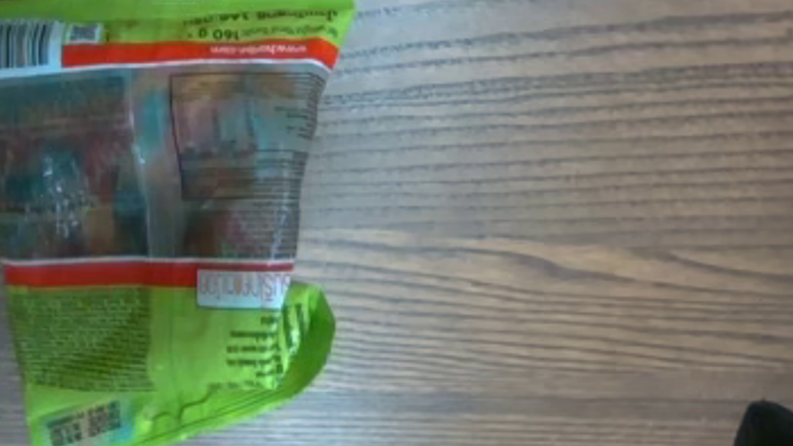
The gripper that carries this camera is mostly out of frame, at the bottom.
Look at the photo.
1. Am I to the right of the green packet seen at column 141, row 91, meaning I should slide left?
Yep
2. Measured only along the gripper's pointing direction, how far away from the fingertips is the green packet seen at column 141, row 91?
16.2 centimeters
